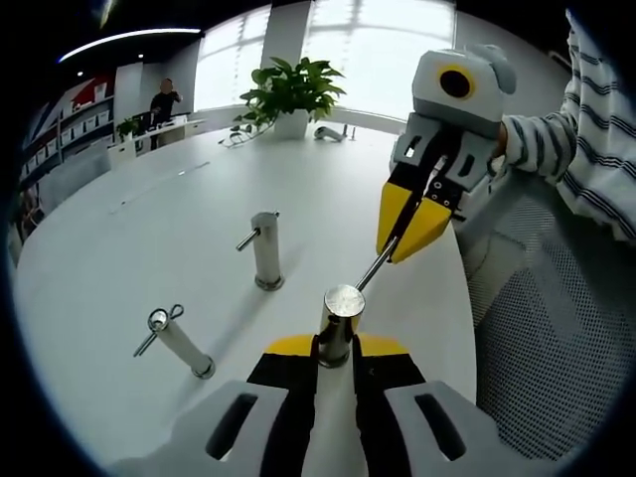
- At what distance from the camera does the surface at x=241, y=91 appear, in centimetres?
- 236.7 centimetres.
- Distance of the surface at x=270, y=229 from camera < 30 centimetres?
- Yep.
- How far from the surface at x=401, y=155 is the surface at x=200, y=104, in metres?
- 4.253 metres.
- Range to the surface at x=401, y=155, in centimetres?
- 14.4 centimetres.
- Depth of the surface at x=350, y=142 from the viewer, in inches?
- 32.8 inches.
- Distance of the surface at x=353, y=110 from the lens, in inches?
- 79.6 inches.
